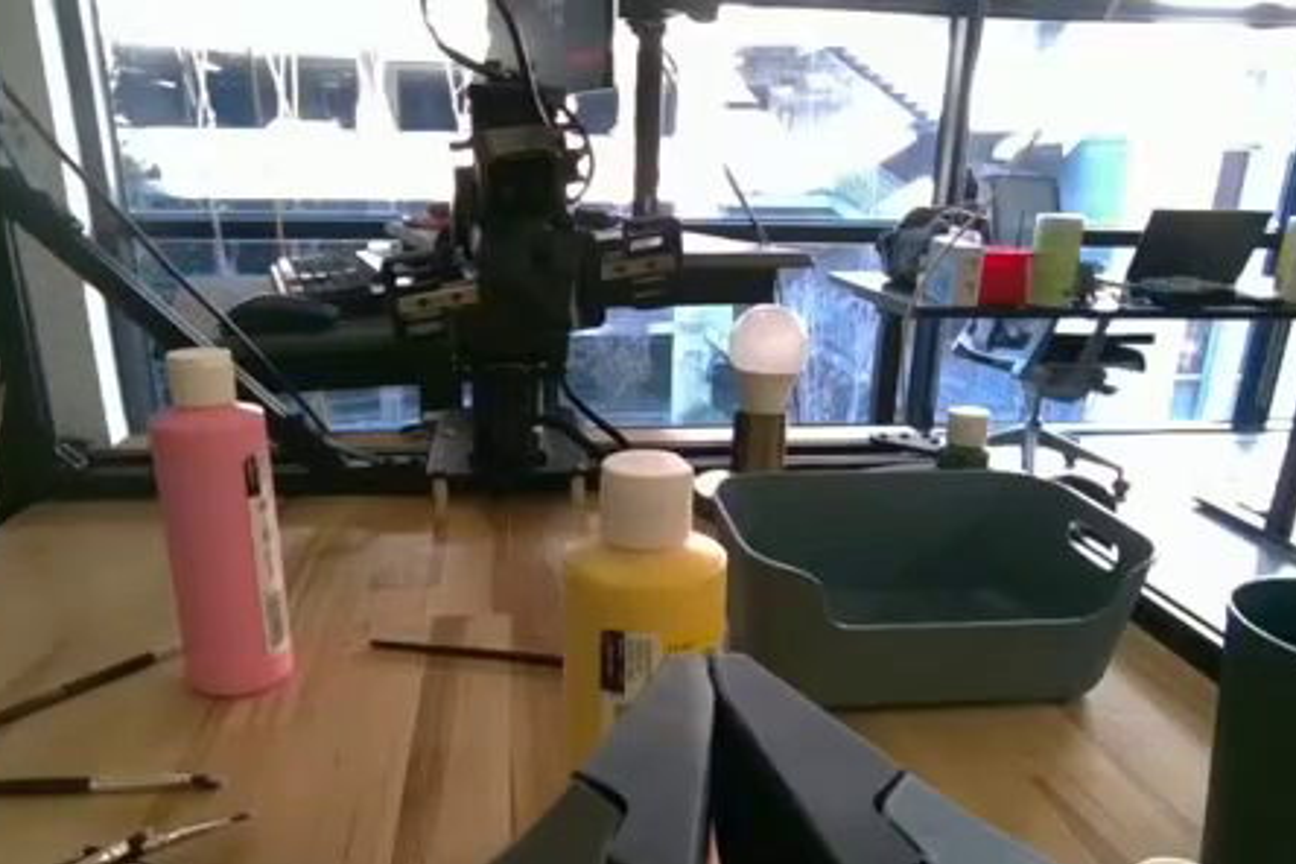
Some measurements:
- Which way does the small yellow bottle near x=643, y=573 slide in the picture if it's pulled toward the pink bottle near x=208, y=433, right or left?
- Left.
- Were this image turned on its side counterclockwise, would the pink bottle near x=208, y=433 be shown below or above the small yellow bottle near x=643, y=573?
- Below.
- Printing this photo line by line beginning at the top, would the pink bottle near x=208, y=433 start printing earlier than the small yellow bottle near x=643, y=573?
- Yes.
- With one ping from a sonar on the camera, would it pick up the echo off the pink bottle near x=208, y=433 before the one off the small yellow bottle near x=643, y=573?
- No.
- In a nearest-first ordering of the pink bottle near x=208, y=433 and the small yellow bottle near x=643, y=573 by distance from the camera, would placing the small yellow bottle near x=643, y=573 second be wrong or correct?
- Wrong.
